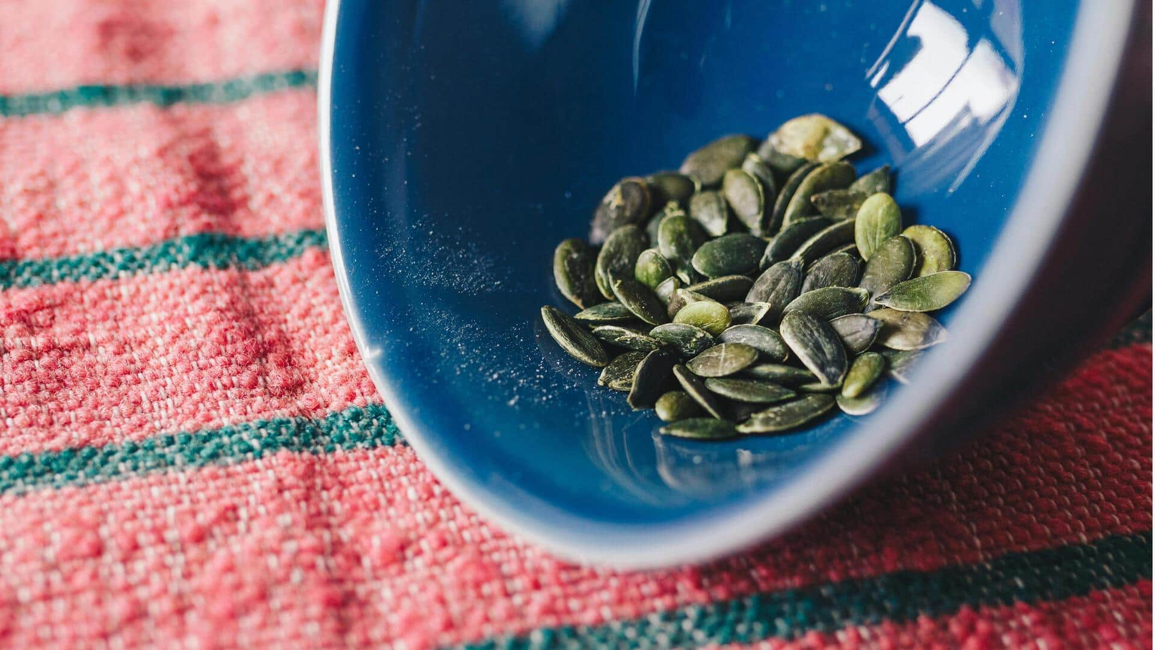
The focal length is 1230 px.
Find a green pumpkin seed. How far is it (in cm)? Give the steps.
Position in the image: (788, 414)
Opposite edges: (738, 429), (833, 400)
Span in the image = sqrt((833 - 738)^2 + (429 - 400)^2) = 99 px
True span ≈ 1.2 cm
Depth = focal length * true span / span in the image = 1230 * 1.2 / 99 = 14.9 cm
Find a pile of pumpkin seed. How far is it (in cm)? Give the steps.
Position in the image: (753, 284)
Opposite edges: (542, 312), (954, 260)
Span in the image = sqrt((954 - 542)^2 + (312 - 260)^2) = 415 px
True span ≈ 5.6 cm
Depth = focal length * true span / span in the image = 1230 * 5.6 / 415 = 16.6 cm
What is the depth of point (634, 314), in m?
0.168
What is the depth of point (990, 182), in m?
0.163
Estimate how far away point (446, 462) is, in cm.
14.4
